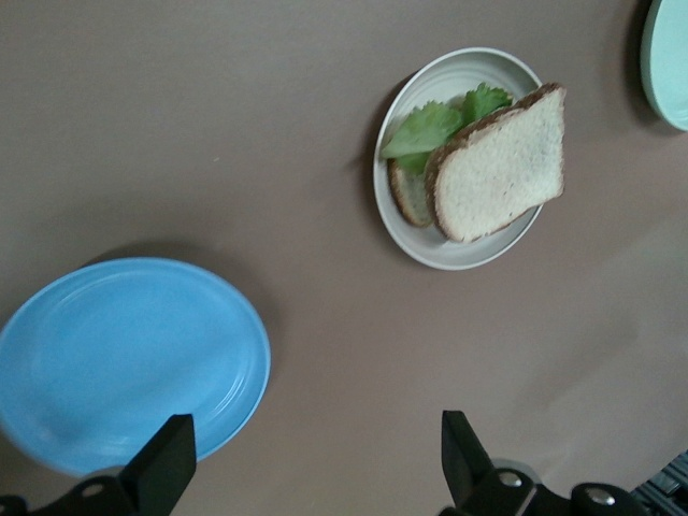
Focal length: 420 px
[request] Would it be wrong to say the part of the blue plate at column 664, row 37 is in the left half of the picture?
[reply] yes
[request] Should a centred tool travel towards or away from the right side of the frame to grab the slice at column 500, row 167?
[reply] towards
